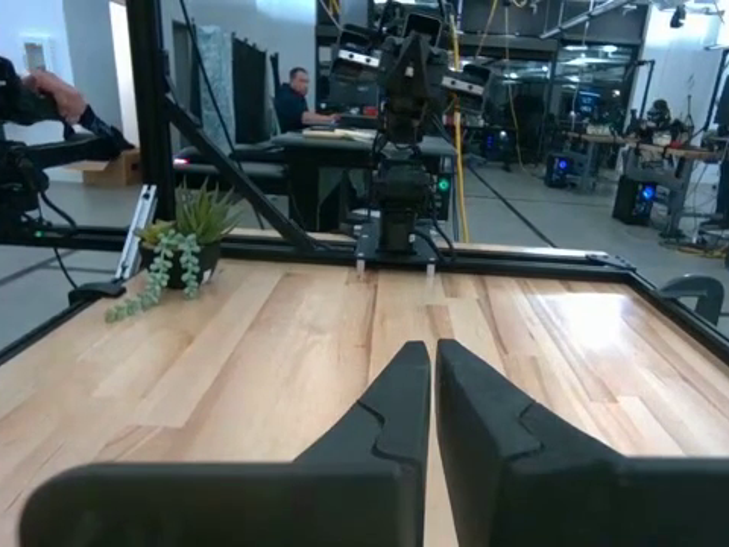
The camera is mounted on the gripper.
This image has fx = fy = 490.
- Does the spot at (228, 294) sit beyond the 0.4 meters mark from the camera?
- yep
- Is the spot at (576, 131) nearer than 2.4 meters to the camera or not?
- nope
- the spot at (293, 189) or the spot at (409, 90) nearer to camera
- the spot at (409, 90)
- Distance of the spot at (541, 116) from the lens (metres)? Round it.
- 5.8 meters
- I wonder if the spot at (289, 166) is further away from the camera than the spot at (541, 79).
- nope
